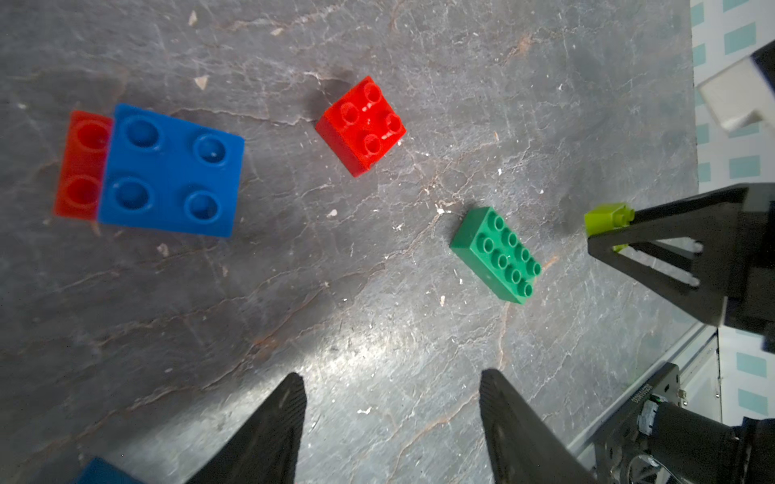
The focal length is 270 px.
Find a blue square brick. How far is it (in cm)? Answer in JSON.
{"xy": [173, 167], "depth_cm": 7.9}
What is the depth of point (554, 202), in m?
0.238
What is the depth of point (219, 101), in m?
0.118
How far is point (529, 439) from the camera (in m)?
0.065
